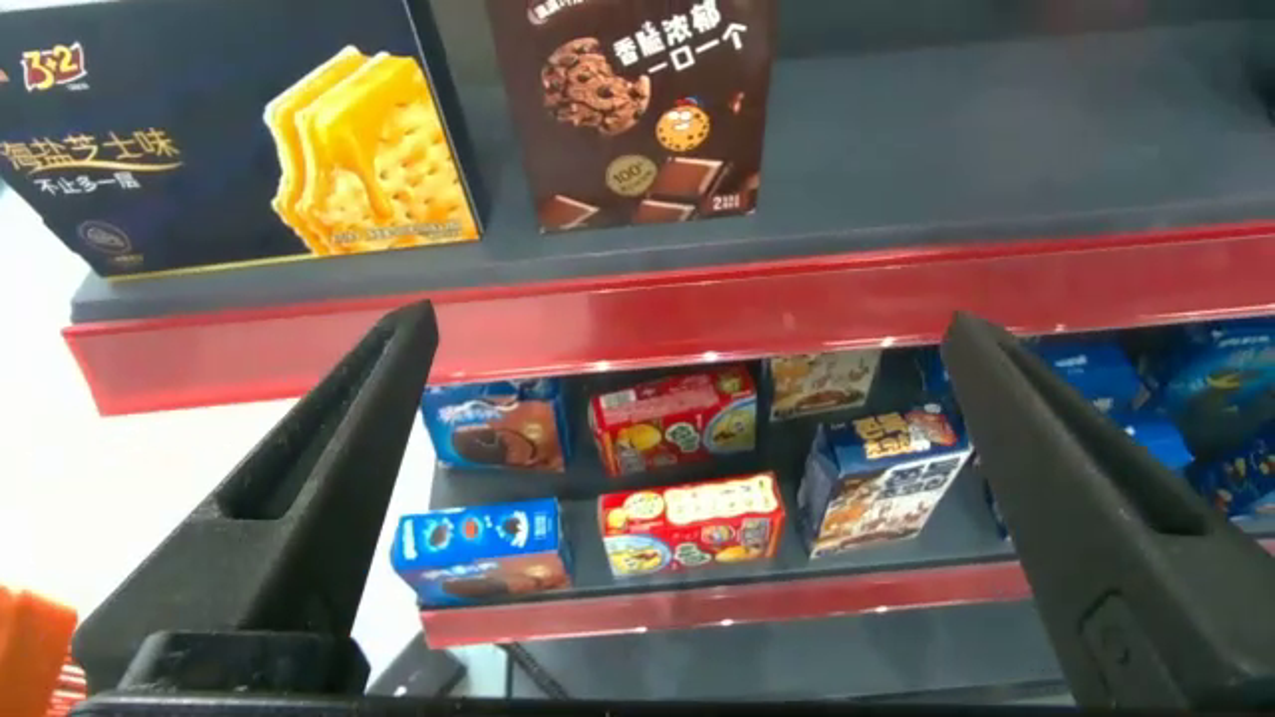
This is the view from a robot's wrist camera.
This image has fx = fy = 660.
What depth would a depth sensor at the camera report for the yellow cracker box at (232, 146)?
23.2 cm.
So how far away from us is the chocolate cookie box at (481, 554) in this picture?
Looks like 49.6 cm.
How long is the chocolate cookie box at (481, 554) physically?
It's about 13.1 cm long.
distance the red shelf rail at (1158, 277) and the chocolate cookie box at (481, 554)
Just about 44.2 cm.
